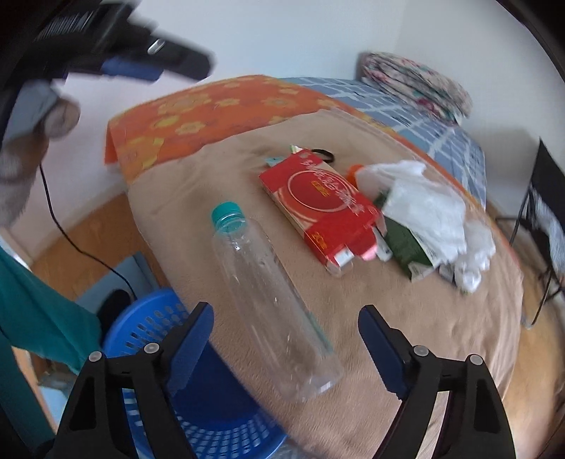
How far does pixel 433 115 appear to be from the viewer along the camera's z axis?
89.1cm

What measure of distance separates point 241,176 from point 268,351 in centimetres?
22.1

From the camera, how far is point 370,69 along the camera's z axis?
3.133 ft

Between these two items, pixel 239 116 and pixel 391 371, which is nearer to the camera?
pixel 391 371

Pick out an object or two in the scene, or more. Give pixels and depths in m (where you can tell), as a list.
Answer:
- clear plastic bottle (268, 293)
- tan blanket (405, 317): 0.201 m

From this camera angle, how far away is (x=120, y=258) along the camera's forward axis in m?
0.522

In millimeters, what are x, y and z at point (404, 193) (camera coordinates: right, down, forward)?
(137, -59, 217)

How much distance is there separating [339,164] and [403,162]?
0.104 metres

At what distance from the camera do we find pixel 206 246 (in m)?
0.224

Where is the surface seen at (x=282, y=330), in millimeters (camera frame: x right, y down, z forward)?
(-1, 78, 187)

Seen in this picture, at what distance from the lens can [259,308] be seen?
19.6 cm

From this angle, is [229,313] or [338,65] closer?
[229,313]

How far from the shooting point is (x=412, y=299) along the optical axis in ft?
0.702

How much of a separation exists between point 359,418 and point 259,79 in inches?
37.75

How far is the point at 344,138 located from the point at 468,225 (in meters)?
0.282

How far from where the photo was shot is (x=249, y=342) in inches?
7.03

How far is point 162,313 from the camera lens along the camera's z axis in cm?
26.9

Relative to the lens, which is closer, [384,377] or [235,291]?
[384,377]
